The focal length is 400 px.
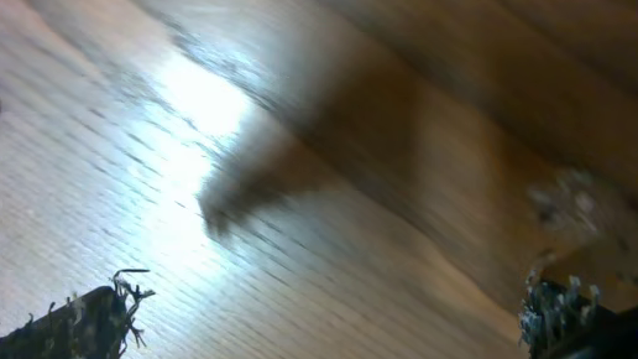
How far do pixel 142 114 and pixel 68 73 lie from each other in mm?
22

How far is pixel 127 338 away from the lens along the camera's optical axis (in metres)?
0.147

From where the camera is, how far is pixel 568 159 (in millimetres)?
84

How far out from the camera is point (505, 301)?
0.103m

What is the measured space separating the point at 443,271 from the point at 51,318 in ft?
0.288

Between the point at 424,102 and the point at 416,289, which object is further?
the point at 416,289

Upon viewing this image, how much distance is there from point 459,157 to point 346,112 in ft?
0.088

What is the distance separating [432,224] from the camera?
0.098m

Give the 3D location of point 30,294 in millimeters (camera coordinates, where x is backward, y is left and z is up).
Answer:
(-149, 109, -43)

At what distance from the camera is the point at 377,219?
101mm

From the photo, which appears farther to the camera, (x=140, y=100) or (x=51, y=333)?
(x=140, y=100)

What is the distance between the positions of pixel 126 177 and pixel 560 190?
11.0 centimetres

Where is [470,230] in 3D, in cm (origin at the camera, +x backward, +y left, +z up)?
(-9.6, -3.6, -1.2)

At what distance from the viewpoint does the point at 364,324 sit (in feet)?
0.386

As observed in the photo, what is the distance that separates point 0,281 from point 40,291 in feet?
0.058

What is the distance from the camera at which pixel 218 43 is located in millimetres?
89

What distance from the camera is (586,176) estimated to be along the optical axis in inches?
3.33

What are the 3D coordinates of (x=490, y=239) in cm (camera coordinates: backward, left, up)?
(-9.6, -4.1, -1.4)

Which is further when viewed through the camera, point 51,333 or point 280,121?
point 280,121

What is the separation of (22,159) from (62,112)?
1.00 inches

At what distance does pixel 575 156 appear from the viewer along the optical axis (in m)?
0.083
